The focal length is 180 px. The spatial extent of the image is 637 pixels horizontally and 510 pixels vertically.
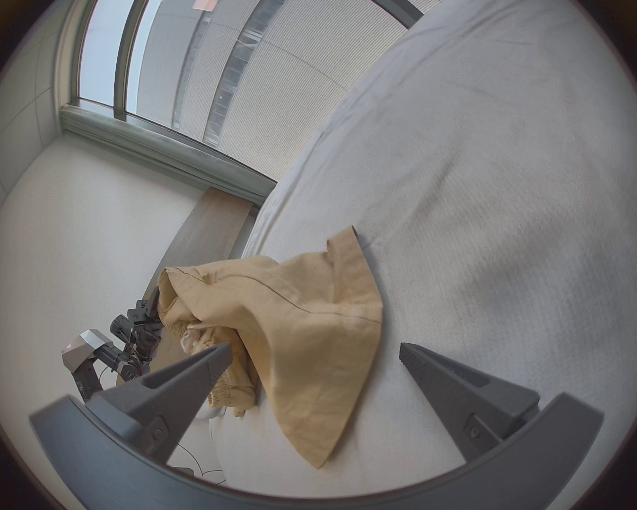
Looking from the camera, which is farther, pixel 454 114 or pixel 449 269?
pixel 454 114

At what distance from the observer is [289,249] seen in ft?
1.181

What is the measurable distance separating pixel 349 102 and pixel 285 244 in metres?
0.538

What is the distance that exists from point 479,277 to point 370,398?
3.90 inches

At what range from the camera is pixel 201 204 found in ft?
3.802

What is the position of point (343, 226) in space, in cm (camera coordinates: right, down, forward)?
(3.1, -3.4, 21.4)

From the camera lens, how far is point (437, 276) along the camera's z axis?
0.314ft

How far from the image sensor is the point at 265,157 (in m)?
1.195

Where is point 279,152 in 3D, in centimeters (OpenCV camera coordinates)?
(-27.9, -73.1, 116.4)

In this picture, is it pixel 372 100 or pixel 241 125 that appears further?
pixel 241 125

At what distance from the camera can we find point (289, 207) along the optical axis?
0.512 metres

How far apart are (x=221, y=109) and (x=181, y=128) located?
0.416 meters

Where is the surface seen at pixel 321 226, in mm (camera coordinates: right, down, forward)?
(4, -43, 272)

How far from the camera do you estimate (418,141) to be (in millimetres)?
151

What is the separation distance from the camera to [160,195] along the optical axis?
1.056 meters

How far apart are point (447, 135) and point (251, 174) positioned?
132.3 centimetres

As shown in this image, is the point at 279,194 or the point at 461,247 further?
the point at 279,194

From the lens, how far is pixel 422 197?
125mm

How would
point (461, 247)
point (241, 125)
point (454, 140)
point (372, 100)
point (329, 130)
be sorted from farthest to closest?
point (241, 125), point (329, 130), point (372, 100), point (454, 140), point (461, 247)

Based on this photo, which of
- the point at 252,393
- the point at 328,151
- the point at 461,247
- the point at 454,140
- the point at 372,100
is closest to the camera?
the point at 461,247

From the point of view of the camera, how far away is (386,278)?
0.427 ft

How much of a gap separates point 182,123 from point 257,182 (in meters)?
0.779

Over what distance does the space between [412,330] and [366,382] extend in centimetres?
4.5
